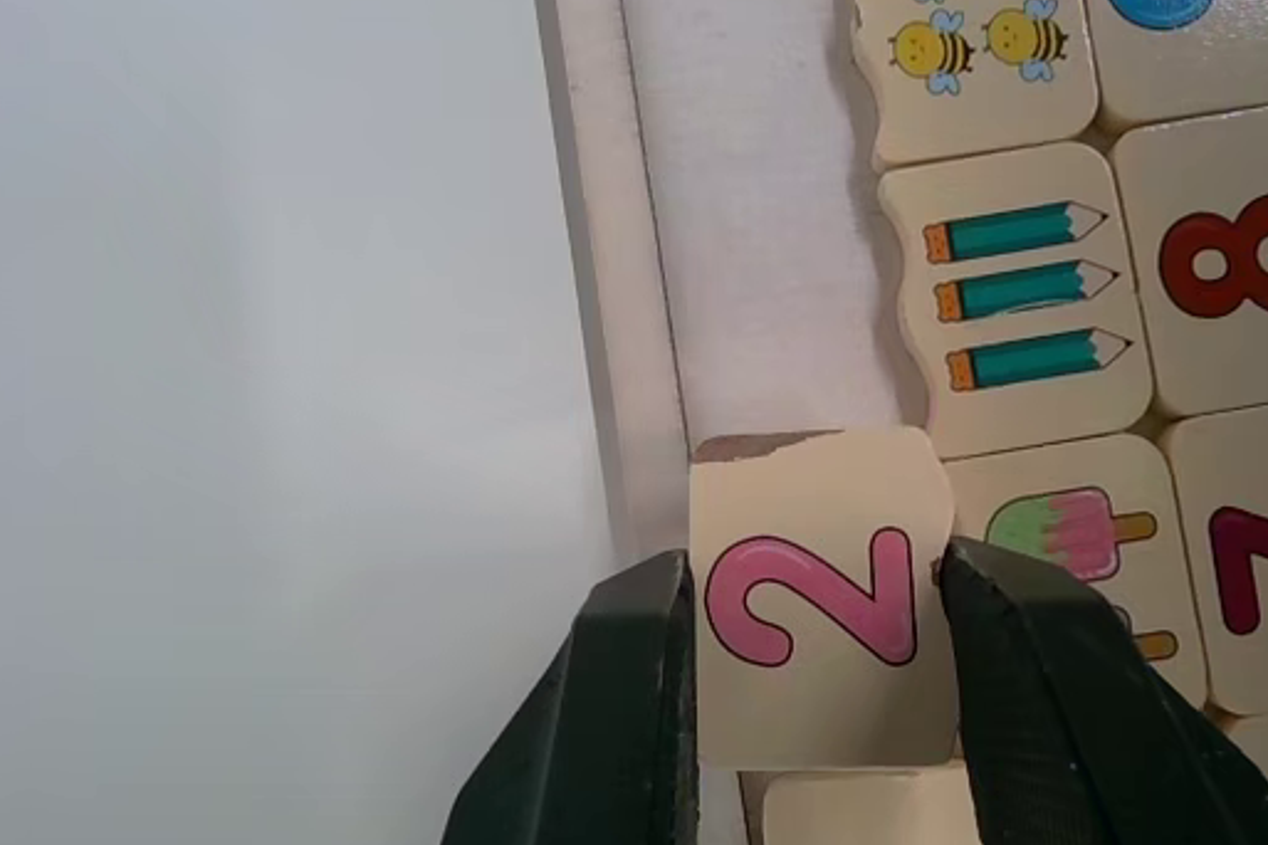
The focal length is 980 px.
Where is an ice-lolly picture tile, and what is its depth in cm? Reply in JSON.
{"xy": [1019, 307], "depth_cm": 11.7}
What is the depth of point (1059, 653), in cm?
7.4
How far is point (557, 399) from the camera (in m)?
0.12
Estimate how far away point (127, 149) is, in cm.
12.7
